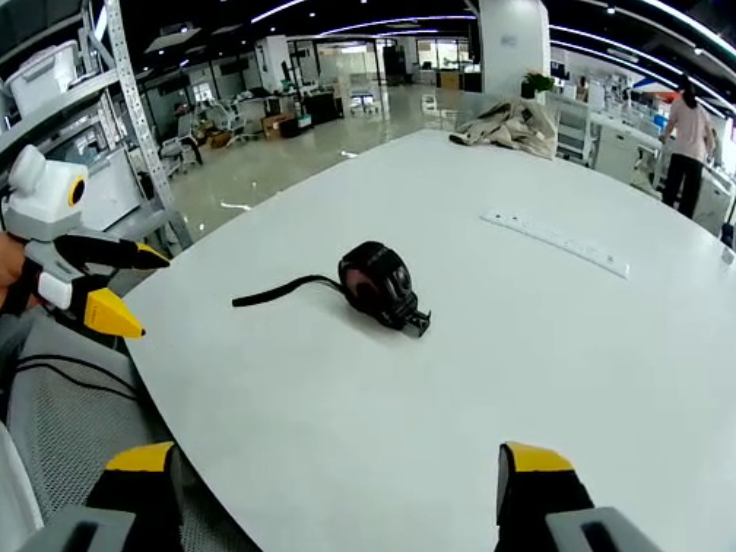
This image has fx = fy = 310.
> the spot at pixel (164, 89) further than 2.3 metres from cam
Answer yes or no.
Yes.
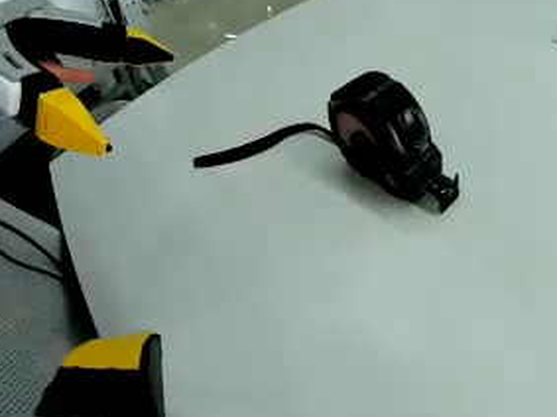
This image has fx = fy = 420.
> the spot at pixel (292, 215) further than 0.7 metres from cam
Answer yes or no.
No.
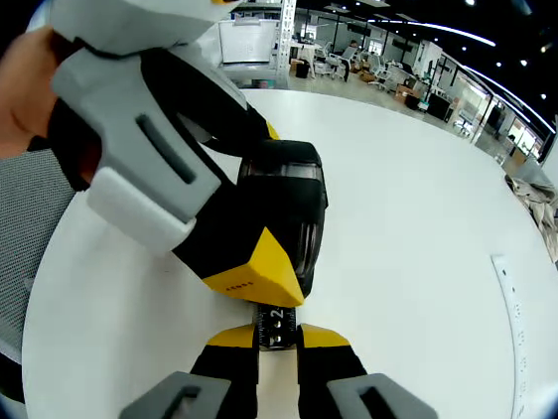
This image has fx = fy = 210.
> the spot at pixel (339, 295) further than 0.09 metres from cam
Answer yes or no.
Yes.
